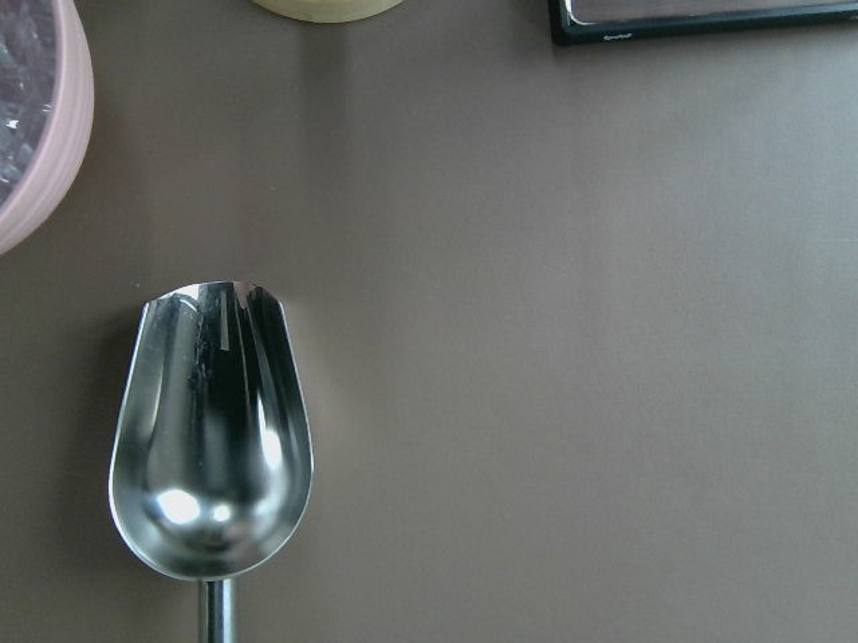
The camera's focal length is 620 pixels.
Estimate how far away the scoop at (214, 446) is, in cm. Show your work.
Actual size ~ 14.9 cm
Opposite edges: (193, 579), (242, 283)
Apparent size = sqrt((242 - 193)**2 + (579 - 283)**2) = 300 px
Depth = focal length * actual size / apparent size = 620 * 14.9 / 300 = 30.8 cm
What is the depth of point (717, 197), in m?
0.35
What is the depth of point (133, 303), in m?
0.33
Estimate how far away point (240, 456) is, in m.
0.32
